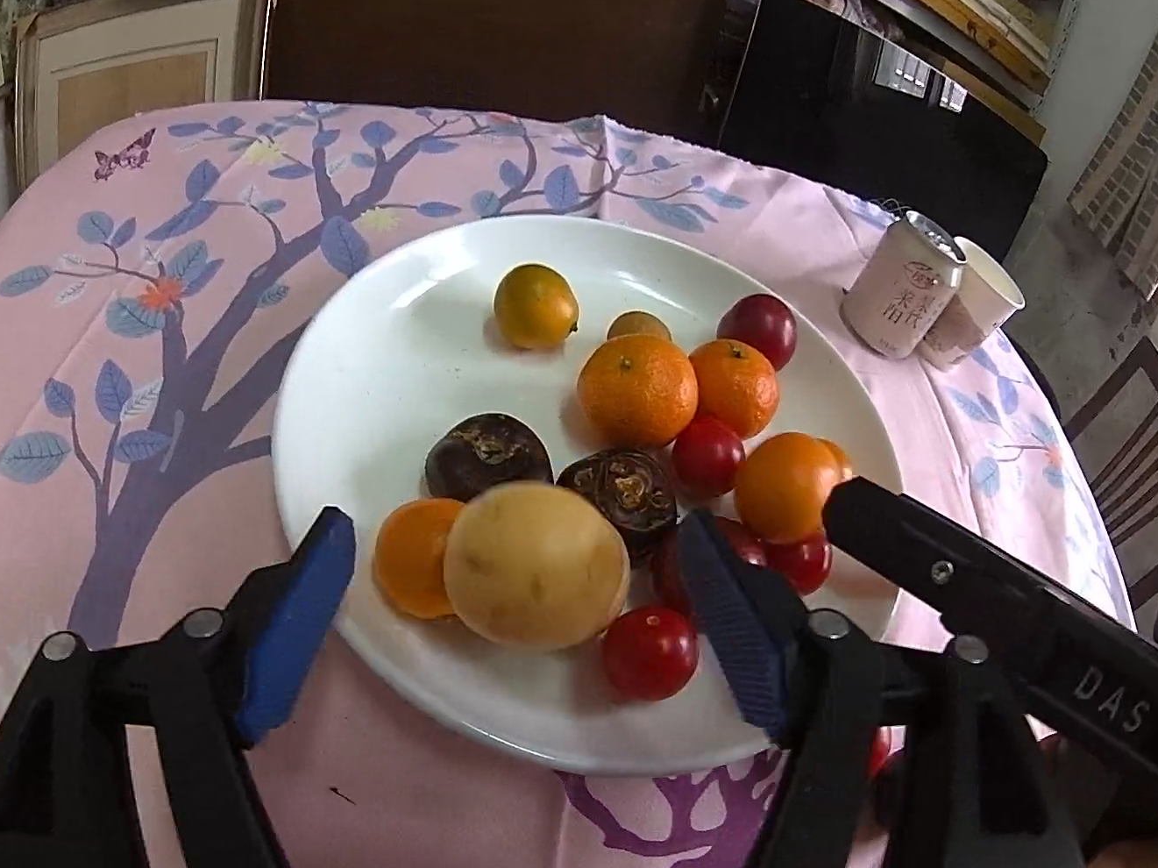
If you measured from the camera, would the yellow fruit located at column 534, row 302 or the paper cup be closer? the yellow fruit
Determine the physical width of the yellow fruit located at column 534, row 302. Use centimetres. ~3.6 cm
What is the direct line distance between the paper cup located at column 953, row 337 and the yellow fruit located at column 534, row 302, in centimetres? ~31.4 cm
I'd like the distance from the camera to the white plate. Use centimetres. ~22.4 cm
